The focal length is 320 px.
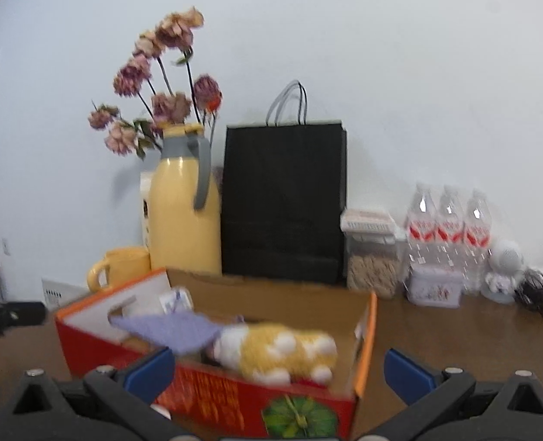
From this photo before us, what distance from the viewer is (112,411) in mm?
60

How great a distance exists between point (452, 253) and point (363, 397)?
1.403ft

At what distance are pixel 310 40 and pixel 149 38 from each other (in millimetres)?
365

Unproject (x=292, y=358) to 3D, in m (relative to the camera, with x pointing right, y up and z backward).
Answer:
(0.018, -0.119, -0.262)

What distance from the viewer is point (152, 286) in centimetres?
46.1

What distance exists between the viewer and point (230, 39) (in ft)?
2.458

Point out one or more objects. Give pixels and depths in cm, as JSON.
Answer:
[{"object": "food jar", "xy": [370, 256], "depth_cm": 57.4}, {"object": "purple cloth", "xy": [169, 329], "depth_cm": 29.9}]

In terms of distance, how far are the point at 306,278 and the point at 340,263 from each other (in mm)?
75

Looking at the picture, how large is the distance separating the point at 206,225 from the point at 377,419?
42.7 cm

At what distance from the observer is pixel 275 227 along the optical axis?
64.7 centimetres

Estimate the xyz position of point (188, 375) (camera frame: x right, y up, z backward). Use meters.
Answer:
(-0.067, -0.119, -0.225)

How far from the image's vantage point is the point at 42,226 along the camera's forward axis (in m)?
1.090

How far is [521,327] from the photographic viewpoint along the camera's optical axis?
0.414 m

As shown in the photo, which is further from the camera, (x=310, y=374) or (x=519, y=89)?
(x=519, y=89)

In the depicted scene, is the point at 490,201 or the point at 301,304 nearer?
the point at 301,304

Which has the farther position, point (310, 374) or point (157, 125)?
point (157, 125)

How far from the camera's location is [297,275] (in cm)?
63.2

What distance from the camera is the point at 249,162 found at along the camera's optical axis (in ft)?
2.162
